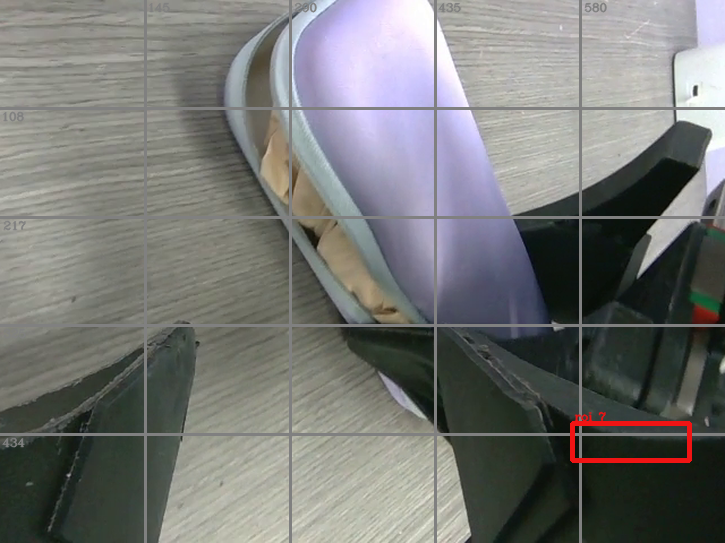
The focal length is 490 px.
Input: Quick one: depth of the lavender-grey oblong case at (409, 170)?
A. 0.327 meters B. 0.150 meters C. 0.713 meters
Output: B. 0.150 meters
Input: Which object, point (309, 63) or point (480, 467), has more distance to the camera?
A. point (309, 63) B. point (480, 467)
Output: A. point (309, 63)
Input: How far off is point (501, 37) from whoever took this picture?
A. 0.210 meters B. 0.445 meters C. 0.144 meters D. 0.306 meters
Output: D. 0.306 meters
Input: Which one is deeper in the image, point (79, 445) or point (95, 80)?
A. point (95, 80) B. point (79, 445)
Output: A. point (95, 80)
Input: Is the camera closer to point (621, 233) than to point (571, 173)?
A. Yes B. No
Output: A. Yes
